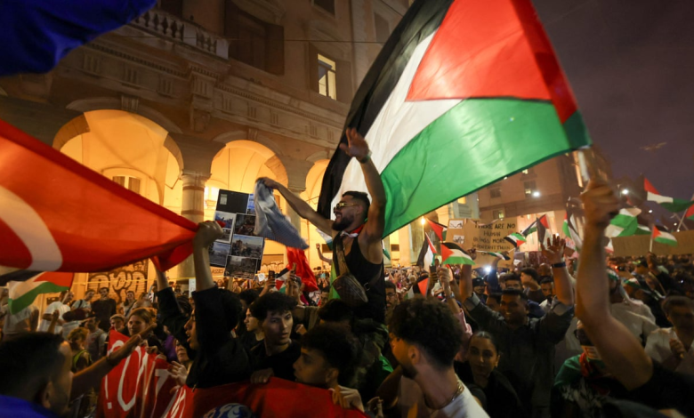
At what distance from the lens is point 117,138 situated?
41.1 ft

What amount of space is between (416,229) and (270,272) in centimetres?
1255

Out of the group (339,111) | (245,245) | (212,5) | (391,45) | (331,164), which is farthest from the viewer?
(339,111)

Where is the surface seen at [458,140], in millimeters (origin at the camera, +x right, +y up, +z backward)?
(815, 497, -2596)

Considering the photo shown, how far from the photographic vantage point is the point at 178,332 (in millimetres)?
2674

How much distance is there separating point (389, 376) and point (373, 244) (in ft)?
2.93

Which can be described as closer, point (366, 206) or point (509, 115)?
point (509, 115)

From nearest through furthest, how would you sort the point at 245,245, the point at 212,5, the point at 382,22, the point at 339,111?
the point at 245,245 → the point at 212,5 → the point at 339,111 → the point at 382,22

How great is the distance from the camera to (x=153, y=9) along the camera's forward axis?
33.8 ft

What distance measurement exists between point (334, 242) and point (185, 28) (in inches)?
430

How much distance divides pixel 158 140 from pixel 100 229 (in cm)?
1257

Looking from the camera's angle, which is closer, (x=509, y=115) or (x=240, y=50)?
(x=509, y=115)

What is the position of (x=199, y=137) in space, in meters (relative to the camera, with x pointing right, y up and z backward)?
(-4.55, 2.21, -10.98)

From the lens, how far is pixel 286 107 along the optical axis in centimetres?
1333

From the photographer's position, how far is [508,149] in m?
2.24

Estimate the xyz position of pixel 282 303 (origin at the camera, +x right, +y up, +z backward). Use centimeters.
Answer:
(-46, -68, -256)

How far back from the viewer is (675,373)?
4.27ft

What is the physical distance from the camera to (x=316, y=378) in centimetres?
187

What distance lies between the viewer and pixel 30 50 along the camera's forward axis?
1.13m

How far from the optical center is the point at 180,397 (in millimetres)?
2270

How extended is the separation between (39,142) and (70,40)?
0.65 m

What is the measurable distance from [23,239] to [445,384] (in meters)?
2.03

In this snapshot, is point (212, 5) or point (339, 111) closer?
point (212, 5)
